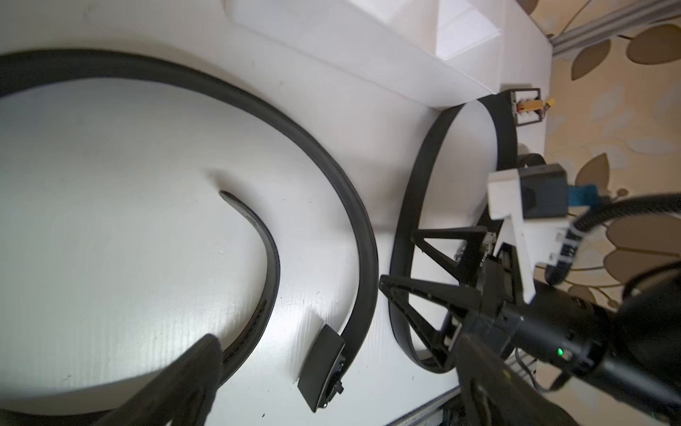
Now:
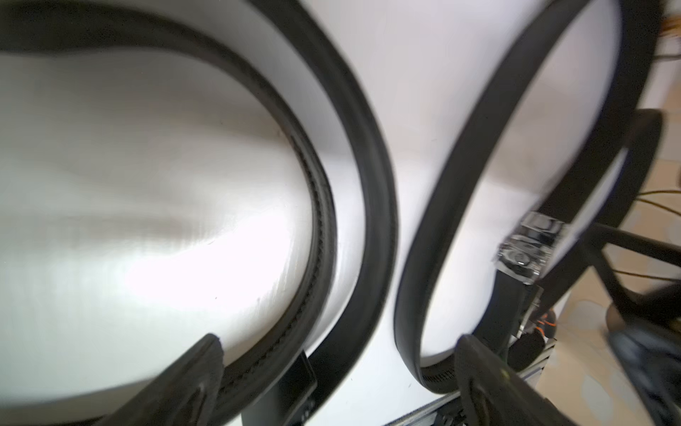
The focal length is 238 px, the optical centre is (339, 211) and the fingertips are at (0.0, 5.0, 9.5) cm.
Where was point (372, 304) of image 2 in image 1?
[371, 299]
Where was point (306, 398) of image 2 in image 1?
[339, 355]
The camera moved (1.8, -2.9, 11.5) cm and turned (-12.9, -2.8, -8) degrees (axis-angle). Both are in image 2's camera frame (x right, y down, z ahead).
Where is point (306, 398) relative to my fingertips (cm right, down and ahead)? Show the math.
Same point in image 1: (339, 355)
Lens distortion: small
With the camera's turn undone = (339, 355) rotated by (12.9, 2.8, 8) degrees = (336, 289)
Shift in y = 289 - 398 = -109 px
Pixels from centre = 289 - 211 = 78 px
Depth = (focal length · move down - pixels from centre · move ahead) / shift = (238 · (-2.9) - 78 · 11.5) / (-109) = (-690.2 - 897) / (-109) = -1587.2 / (-109) = 14.6 cm
Right of the camera ≈ -2.0 cm
Down from the camera ≈ 10.7 cm
Offset = (right, down, depth) - fingertips = (-2.0, 10.7, 14.6) - (0.0, 5.0, 9.5) = (-2.0, 5.7, 5.1) cm
Between the fingers? no
